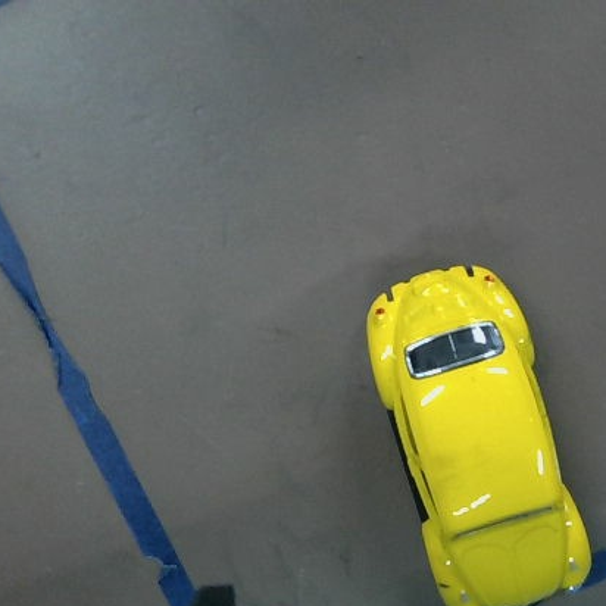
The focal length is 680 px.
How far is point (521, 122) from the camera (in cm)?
20.5
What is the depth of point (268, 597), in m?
0.225
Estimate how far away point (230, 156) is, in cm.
20.6
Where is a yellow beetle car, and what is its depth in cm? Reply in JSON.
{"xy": [450, 346], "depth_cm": 18.3}
